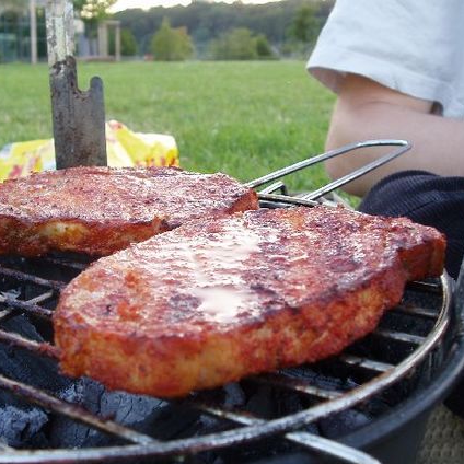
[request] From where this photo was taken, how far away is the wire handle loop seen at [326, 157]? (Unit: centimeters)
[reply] It's roughly 69.6 centimeters from the lens.
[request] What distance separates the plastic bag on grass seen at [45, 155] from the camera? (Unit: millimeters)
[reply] About 973 millimeters from the camera.
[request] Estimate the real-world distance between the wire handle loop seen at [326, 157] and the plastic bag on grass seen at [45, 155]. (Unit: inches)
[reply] Roughly 13.8 inches in a straight line.
